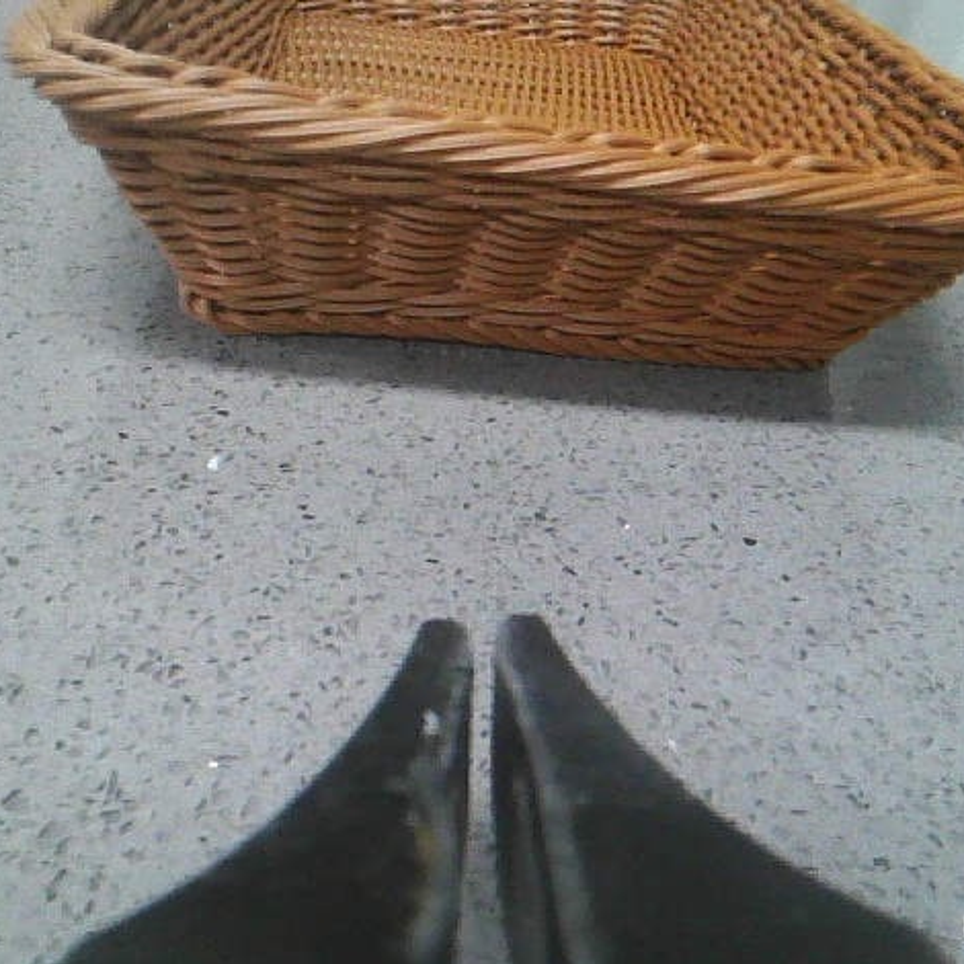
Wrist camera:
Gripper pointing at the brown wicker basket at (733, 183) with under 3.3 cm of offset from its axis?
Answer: nope
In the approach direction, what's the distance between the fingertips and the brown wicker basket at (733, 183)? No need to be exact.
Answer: The brown wicker basket at (733, 183): 11 cm.
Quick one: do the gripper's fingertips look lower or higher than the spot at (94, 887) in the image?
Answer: The gripper's fingertips are higher in the image.
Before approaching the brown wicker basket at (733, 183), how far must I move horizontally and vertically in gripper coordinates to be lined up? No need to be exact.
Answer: It's 5 cm right and 5 cm up in the gripper's frame.
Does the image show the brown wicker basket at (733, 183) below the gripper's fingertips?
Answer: Nope.
